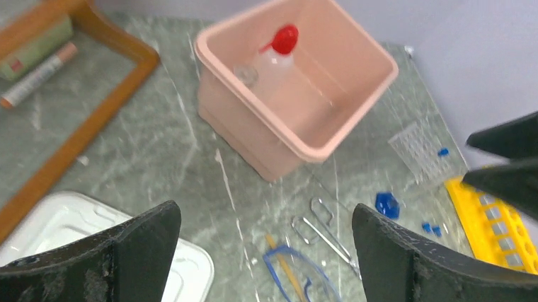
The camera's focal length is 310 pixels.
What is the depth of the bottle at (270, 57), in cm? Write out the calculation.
Physical size ≈ 5.7 cm
Edge pixels: (259, 50), (290, 71)
Size in pixels = √((290 - 259)² + (71 - 50)²) = 37 px
Depth = focal length × physical size / size in pixels = 310 × 5.7 / 37 = 47.8 cm
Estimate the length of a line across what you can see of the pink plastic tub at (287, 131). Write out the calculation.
Physical size ≈ 21.1 cm
Edge pixels: (228, 19), (346, 136)
Size in pixels = √((346 - 228)² + (136 - 19)²) = 166 px
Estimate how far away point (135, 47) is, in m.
0.45
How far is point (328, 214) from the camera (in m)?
0.51
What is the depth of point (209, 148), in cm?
46.8
